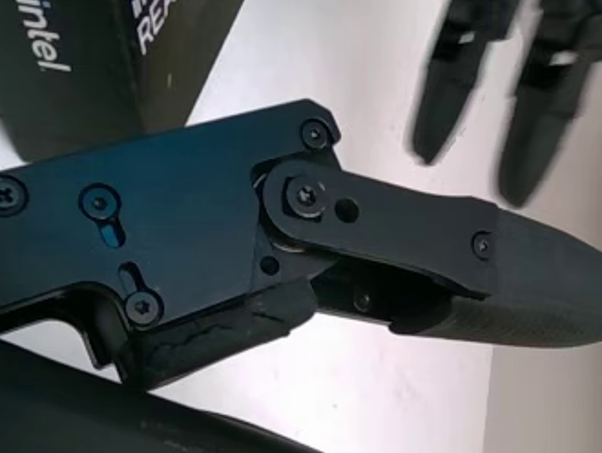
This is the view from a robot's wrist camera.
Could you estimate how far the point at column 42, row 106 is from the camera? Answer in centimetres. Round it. Around 19cm
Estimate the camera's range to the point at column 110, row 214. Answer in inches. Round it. Around 3in
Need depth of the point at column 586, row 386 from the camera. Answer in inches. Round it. Around 27in
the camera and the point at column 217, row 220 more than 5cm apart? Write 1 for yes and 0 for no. 1
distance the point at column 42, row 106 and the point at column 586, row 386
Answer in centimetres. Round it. Around 64cm
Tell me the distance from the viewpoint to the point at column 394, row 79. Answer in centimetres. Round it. Around 51cm
